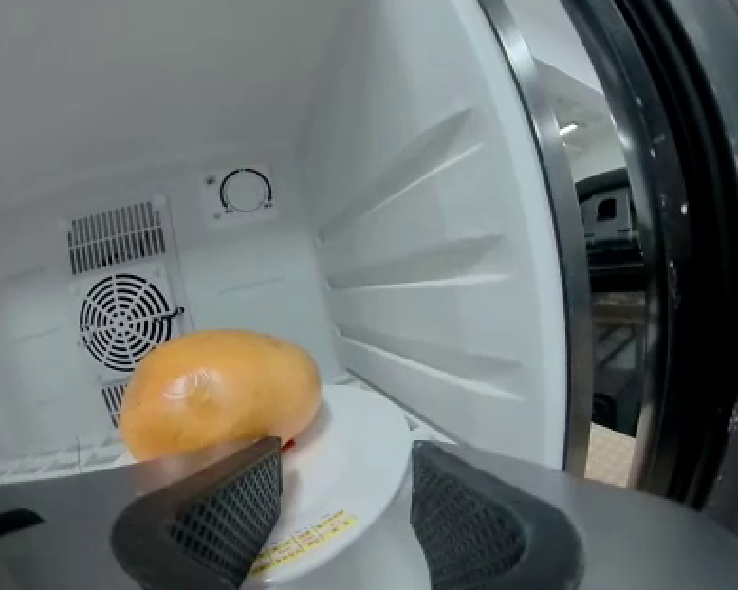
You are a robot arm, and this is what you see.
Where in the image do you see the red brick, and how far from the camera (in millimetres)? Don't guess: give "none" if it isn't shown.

none

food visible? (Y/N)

Y.

